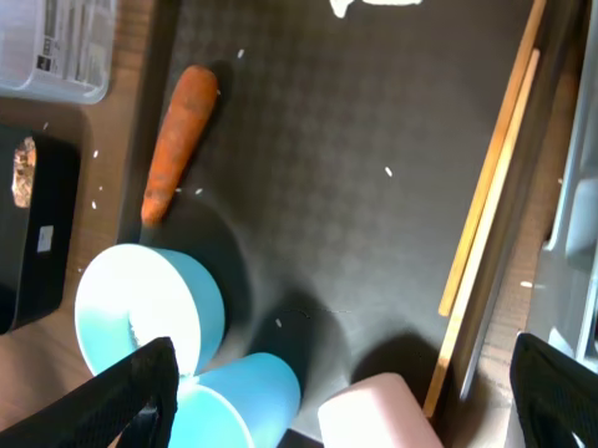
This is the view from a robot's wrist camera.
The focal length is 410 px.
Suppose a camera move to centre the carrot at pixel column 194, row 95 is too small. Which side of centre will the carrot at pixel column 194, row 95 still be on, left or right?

Left.

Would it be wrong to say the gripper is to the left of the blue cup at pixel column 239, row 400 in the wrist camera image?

Yes.

